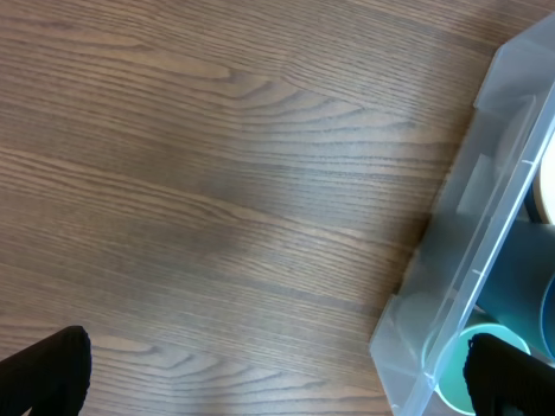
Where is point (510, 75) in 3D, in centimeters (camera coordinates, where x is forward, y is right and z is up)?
(33.3, 20.4, 11.7)

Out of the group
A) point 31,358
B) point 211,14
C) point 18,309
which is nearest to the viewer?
point 31,358

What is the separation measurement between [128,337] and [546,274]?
0.368 metres

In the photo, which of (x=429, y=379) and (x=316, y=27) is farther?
(x=316, y=27)

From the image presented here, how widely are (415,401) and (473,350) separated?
0.697ft

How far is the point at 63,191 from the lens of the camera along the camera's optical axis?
37.1cm

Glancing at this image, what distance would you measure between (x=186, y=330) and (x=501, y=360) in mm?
358

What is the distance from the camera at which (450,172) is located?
0.385m

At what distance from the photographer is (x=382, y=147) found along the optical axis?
380 millimetres

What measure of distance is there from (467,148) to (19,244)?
0.447 meters

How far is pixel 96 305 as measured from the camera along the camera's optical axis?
1.275 feet

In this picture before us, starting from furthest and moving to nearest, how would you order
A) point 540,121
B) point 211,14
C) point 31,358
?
point 211,14
point 540,121
point 31,358

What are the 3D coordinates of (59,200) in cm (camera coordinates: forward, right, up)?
(37.3, -21.0, 0.7)

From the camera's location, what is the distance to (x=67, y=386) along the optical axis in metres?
0.085

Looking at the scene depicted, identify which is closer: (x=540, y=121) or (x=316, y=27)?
(x=540, y=121)

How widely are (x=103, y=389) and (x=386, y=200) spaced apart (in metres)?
0.352

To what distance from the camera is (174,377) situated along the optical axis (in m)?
0.403

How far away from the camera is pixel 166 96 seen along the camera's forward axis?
364mm

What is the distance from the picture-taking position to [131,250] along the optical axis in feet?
1.254

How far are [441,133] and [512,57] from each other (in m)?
0.087

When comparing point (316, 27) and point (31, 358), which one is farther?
point (316, 27)

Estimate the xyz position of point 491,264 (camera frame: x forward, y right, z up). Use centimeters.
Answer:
(25.4, 14.3, -3.8)

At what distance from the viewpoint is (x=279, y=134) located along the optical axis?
1.225ft
